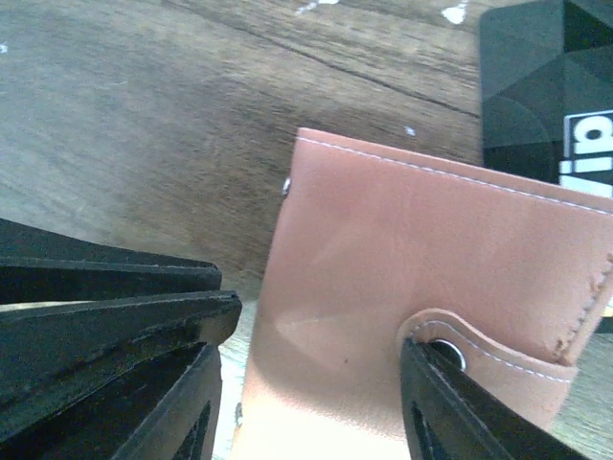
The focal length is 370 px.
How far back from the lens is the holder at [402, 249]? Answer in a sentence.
The holder at [402, 249] appears at a camera distance of 89 mm.
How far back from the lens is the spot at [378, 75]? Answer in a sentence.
The spot at [378, 75] appears at a camera distance of 100 mm.
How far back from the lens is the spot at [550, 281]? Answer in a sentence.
The spot at [550, 281] appears at a camera distance of 82 mm.
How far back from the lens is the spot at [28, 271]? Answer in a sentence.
The spot at [28, 271] appears at a camera distance of 71 mm.
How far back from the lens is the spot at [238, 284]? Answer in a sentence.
The spot at [238, 284] appears at a camera distance of 121 mm.
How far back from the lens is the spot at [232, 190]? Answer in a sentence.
The spot at [232, 190] appears at a camera distance of 116 mm.
